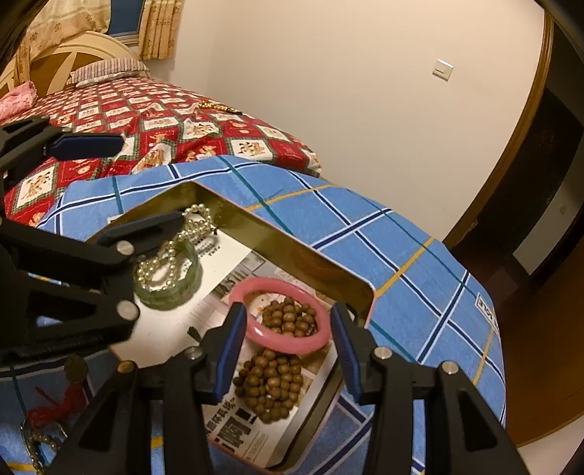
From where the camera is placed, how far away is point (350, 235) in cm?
27.1

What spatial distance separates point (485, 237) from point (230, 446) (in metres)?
2.545

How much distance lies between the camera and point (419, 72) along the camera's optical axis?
818 mm

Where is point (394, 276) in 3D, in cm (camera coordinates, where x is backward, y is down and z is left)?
(-24.2, 4.3, -11.5)

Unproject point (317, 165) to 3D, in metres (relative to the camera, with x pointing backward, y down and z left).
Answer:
(-0.555, -0.176, -0.062)

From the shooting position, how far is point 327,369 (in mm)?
153

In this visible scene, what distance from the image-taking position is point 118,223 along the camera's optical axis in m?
0.147

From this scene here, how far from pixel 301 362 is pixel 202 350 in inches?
4.05

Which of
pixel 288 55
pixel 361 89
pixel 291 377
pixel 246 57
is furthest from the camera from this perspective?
pixel 246 57

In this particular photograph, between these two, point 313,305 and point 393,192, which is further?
point 393,192

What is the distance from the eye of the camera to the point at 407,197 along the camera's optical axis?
3.795ft

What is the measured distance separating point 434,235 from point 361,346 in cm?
129.2

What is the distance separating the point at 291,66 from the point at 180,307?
1.614 meters

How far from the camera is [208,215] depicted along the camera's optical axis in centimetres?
19.8

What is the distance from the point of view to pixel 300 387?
0.131 m

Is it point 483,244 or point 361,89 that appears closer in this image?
point 361,89

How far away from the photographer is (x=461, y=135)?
82.4 centimetres
